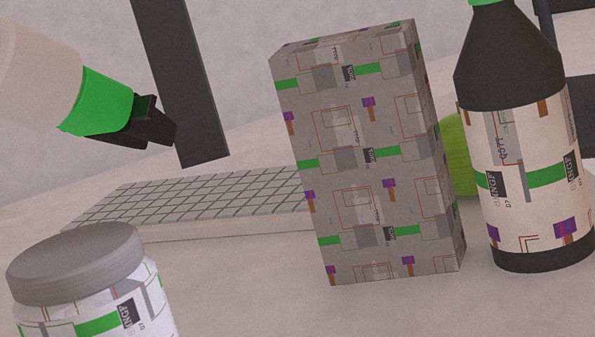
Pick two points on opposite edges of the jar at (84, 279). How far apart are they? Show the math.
True span ~ 7.2 cm
Endpoints: (6, 279), (160, 279)
Apparent span = 160 - 6 = 154 px
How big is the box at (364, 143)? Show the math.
True span ~ 17.2 cm
Endpoints: (339, 33), (396, 278)
Apparent span = sqrt((396 - 339)**2 + (278 - 33)**2) = 252 px
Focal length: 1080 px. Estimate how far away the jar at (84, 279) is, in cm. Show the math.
Depth = focal length * true span / apparent span = 1080 * 7.2 / 154 = 50.5 cm
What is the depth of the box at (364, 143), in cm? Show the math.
Depth = focal length * true span / apparent span = 1080 * 17.2 / 252 = 73.7 cm
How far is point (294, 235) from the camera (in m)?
0.871
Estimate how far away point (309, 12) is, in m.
4.430
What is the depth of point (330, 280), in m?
0.756
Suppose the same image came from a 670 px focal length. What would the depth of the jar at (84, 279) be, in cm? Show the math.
Depth = focal length * true span / apparent span = 670 * 7.2 / 154 = 31.3 cm
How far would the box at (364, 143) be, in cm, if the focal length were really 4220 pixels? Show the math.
Depth = focal length * true span / apparent span = 4220 * 17.2 / 252 = 288.0 cm
